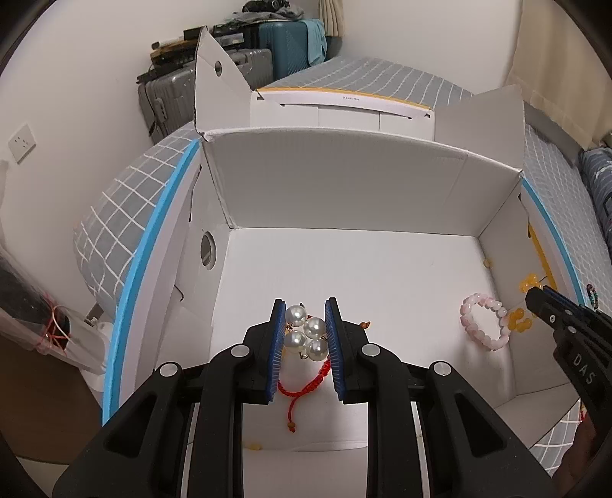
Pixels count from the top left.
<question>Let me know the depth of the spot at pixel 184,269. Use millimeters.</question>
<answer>149</answer>
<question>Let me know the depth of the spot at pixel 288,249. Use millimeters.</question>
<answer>243</answer>
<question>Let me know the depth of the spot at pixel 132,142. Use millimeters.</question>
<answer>589</answer>
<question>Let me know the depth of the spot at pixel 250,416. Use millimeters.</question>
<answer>153</answer>
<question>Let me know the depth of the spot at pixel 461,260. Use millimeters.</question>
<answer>240</answer>
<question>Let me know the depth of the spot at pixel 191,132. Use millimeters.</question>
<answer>389</answer>
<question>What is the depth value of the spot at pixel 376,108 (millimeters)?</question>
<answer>346</answer>
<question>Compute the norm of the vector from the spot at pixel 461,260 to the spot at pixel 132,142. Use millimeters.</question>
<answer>949</answer>
